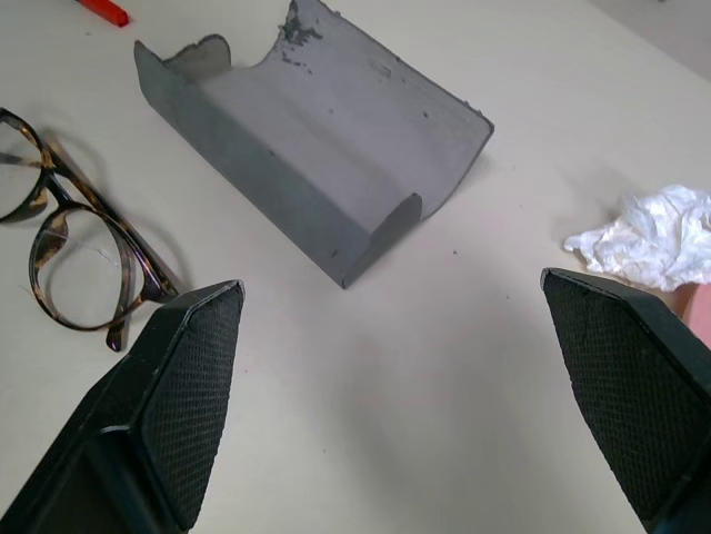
Question: Of the spot at (x=421, y=513) and the spot at (x=551, y=241), which is a longer way from the camera?
Answer: spot at (x=551, y=241)

Question: Quick one: the spot at (x=413, y=389) or the spot at (x=373, y=187), which is farther out from the camera?
Answer: spot at (x=373, y=187)

Question: Please verify whether the lens is less than 20 inches from the spot at (x=391, y=260). (Y/N)
Answer: Y

Question: What distance is there between the spot at (x=551, y=241) and the spot at (x=391, y=260)? In inches, please.
Answer: 3.7

Question: Which one's further back, the spot at (x=420, y=266) or the spot at (x=282, y=512)?
Answer: spot at (x=420, y=266)

